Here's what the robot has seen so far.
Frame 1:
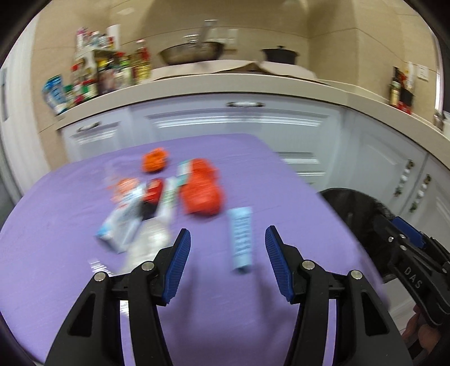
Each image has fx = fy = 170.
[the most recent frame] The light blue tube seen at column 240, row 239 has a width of 23 millimetres.
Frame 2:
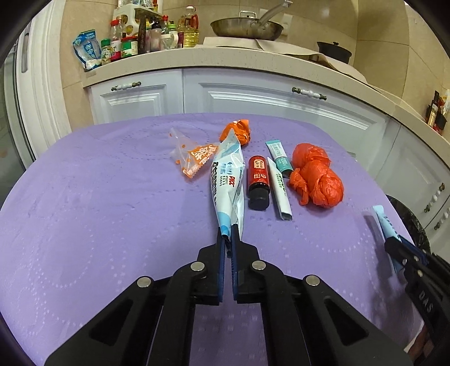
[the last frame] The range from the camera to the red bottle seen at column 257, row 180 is 180 millimetres.
